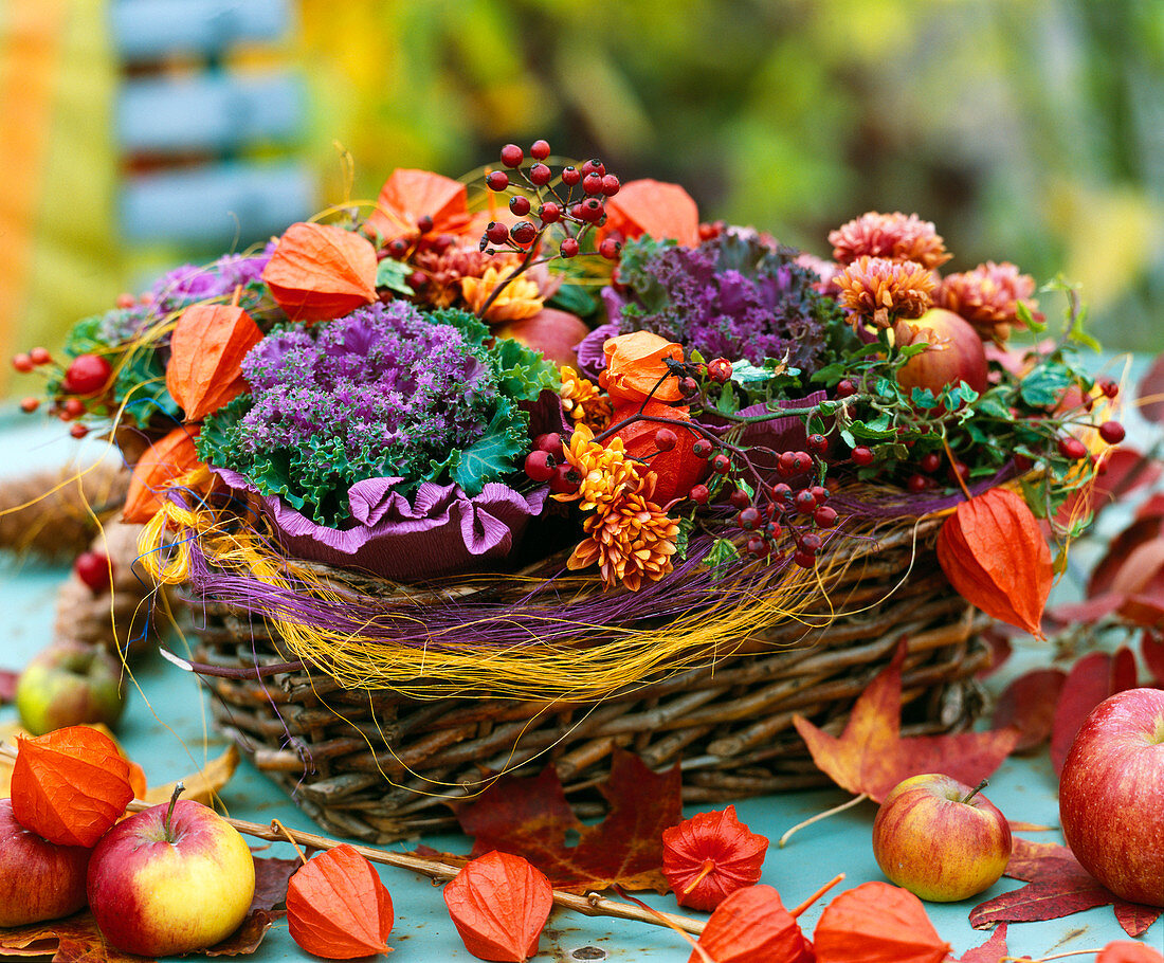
Q1. narrower than 0.1m, the red apple at pixel (170, 880)? (Y/N)
A1. Y

Q2. I'd like to know the width of the orange physalis lantern at pixel (998, 558). Answer in m. Digits only.
A2. 0.042

Q3. How much length does the purple crepe paper wrapper at pixel (406, 526) have? Answer in m. Digits only.
A3. 0.117

Q4. How long is the orange physalis lantern at pixel (998, 558) physically? Answer in m. Digits only.
A4. 0.063

Q5. what depth is the orange physalis lantern at pixel (998, 558) at
Answer in m. Digits only.
A5. 0.690

Q6. What's the distance to the wicker basket at pixel (654, 722) from the camera position? Answer in m. Digits only.
A6. 0.688

